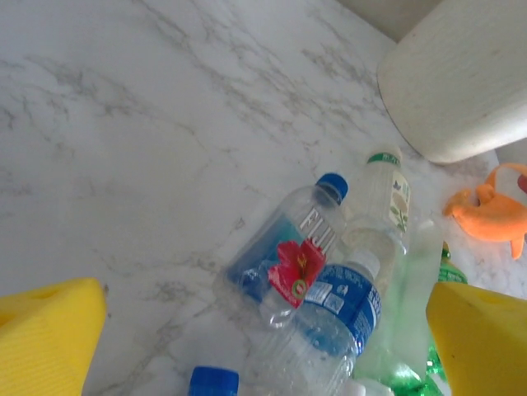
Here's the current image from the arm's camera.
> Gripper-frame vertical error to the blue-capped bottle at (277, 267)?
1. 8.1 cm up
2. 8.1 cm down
2. 8.1 cm down
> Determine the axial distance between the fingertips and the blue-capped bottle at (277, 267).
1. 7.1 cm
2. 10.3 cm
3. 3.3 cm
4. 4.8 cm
2. 10.3 cm
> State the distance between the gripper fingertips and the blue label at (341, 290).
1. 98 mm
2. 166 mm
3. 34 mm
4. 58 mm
2. 166 mm
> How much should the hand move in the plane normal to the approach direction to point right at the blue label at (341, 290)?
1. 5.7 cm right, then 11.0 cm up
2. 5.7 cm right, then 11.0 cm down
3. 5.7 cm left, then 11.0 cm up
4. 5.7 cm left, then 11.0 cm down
2. 5.7 cm right, then 11.0 cm down
